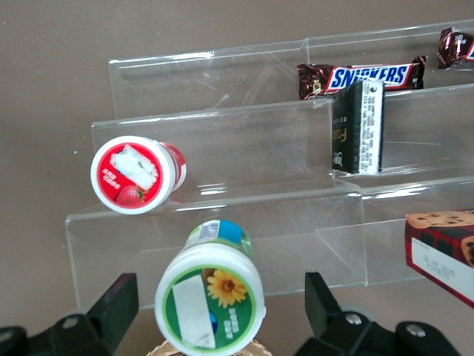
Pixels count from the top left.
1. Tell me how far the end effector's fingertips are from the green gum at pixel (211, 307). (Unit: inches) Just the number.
0.8
